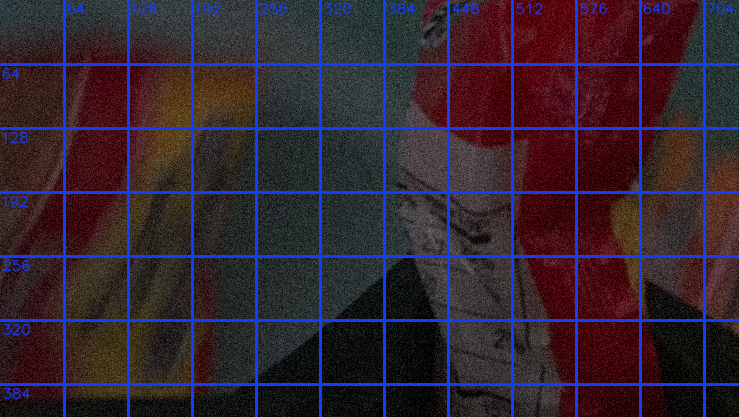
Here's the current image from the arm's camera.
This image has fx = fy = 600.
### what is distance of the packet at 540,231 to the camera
Relative to the camera, the packet at 540,231 sits at a depth of 6.5 centimeters.

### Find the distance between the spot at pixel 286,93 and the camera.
The spot at pixel 286,93 has a depth from the camera of 22.6 centimeters.

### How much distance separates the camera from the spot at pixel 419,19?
The spot at pixel 419,19 is at a depth of 23.6 centimeters.

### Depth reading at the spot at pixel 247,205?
Looking through the camera, the spot at pixel 247,205 is about 22.5 centimeters away.

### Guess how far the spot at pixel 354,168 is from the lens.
The distance from the camera to the spot at pixel 354,168 comes out to 23.5 centimeters.

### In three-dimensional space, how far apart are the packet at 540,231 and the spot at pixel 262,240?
Measured point to point, the packet at 540,231 and the spot at pixel 262,240 are 17.3 centimeters apart.

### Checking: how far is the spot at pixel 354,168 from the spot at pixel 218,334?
The estimated distance from the spot at pixel 218,334 to the spot at pixel 354,168 is 7.8 centimeters.

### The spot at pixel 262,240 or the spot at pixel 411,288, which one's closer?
Measured from the camera, the closer of the spot at pixel 411,288 and the spot at pixel 262,240 is the spot at pixel 411,288.

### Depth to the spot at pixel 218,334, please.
The picture puts the spot at pixel 218,334 at a depth of 22.6 centimeters.

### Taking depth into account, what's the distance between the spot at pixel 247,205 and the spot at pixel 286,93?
The distance of the spot at pixel 247,205 from the spot at pixel 286,93 is about 4.4 centimeters.

